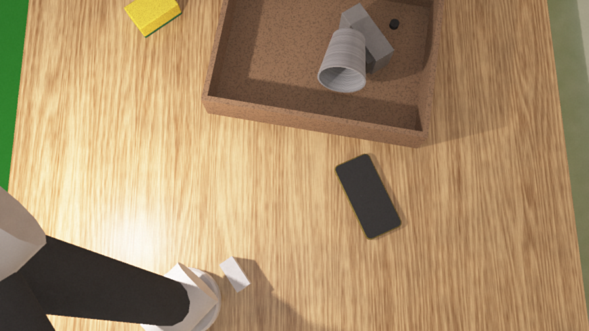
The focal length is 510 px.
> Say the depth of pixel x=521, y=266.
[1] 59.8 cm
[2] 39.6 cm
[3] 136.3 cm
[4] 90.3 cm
4
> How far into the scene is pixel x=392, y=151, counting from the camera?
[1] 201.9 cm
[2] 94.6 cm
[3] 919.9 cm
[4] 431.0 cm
2
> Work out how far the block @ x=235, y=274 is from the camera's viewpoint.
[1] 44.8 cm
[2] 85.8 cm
2
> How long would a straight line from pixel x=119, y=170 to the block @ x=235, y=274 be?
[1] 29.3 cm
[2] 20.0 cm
1
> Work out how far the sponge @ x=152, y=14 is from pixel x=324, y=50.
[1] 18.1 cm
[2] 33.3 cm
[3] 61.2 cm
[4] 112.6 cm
2
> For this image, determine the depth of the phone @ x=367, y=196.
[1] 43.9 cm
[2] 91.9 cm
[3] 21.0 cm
2
